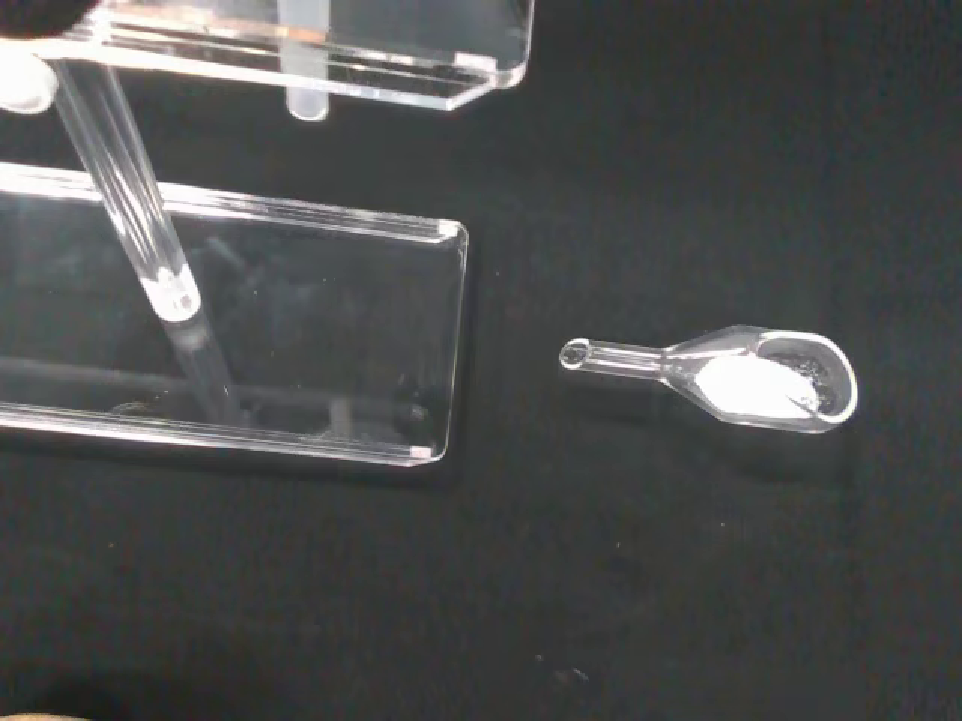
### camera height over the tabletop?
12.1 inches.

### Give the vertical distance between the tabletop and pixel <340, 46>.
7.3 inches.

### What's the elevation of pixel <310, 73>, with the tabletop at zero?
7.1 inches.

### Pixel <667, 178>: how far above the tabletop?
0.0 inches.

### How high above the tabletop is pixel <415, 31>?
7.3 inches.

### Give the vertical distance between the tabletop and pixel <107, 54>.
7.0 inches.

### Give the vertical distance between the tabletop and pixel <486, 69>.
7.3 inches.

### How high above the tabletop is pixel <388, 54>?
7.3 inches.

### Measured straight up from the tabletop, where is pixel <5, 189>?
0.0 inches.

